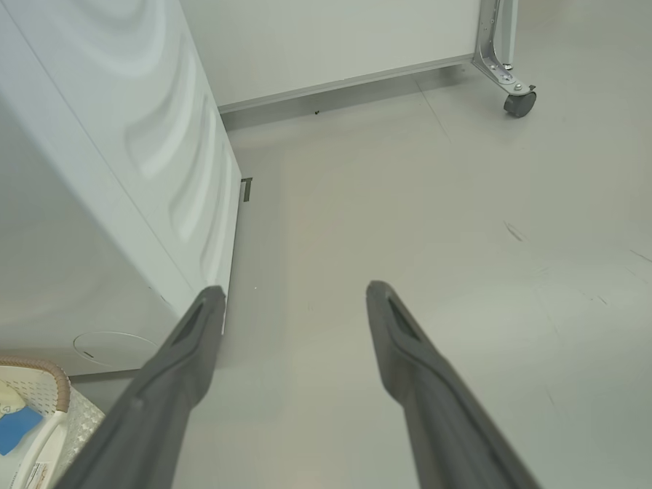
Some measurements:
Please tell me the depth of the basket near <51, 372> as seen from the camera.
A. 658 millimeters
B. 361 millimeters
B
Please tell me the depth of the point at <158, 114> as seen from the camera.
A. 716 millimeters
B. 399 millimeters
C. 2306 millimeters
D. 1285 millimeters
B
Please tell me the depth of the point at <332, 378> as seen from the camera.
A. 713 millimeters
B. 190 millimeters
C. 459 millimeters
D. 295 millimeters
C
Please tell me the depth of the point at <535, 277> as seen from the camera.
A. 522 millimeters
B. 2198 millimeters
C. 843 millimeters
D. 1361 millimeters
A
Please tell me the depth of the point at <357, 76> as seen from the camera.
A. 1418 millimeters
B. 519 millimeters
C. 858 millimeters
C
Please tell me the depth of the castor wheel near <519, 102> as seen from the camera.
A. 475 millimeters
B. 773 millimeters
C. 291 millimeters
B
